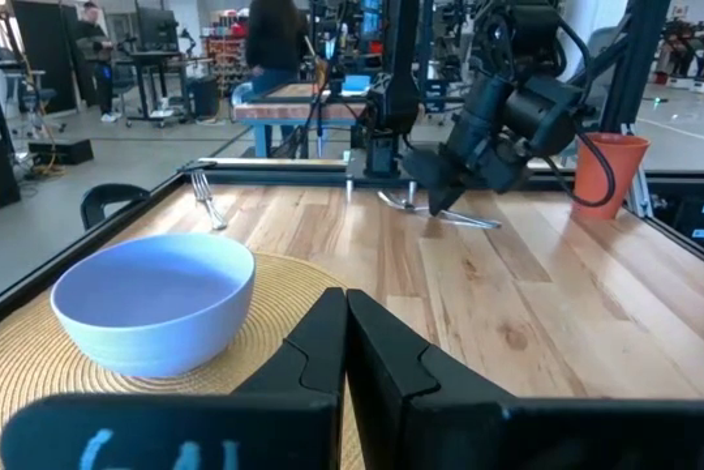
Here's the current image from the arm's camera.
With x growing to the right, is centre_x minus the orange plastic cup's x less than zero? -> Yes.
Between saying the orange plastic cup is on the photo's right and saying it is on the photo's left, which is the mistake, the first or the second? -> The second.
